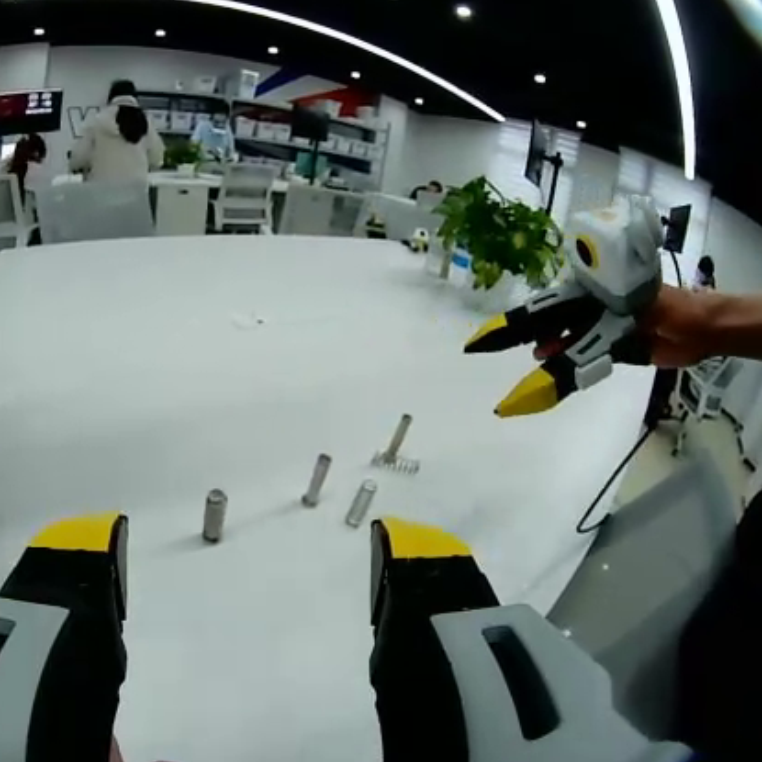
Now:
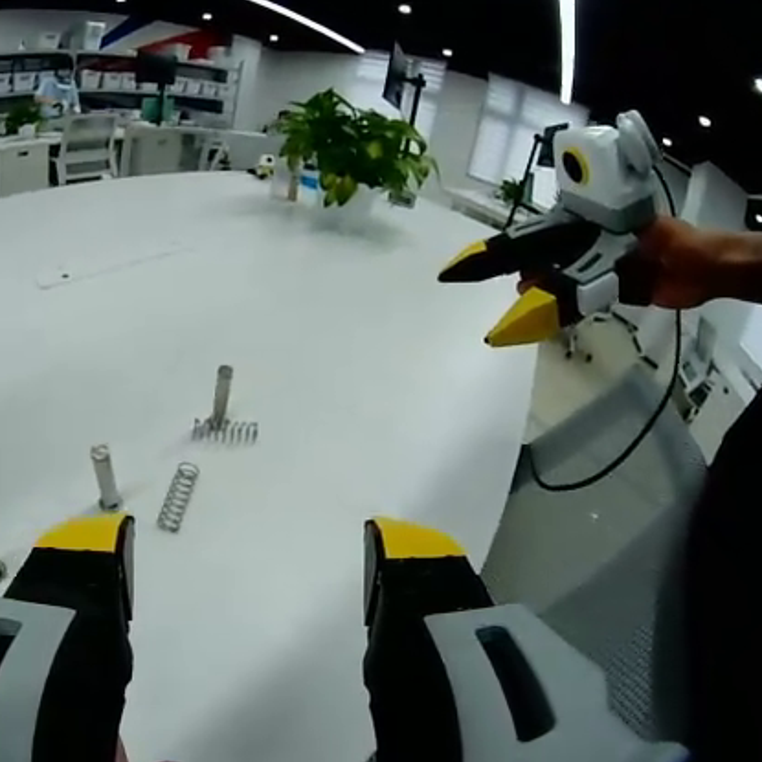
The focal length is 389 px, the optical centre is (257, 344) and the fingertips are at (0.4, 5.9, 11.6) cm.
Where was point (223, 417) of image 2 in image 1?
[395, 453]
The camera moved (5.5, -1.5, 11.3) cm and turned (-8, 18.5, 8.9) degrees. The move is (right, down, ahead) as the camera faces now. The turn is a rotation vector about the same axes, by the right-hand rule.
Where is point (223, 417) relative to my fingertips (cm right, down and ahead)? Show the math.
In image 1: (395, 453)
Lens distortion: too large to triangulate
Estimated depth ≈ 31.2 cm
Right of the camera ≈ -2.8 cm
Down from the camera ≈ 6.0 cm
Offset = (right, down, depth) - fingertips = (-2.8, 6.0, 31.2) - (0.4, 5.9, 11.6) = (-3.2, 0.1, 19.6) cm
Between the fingers? no
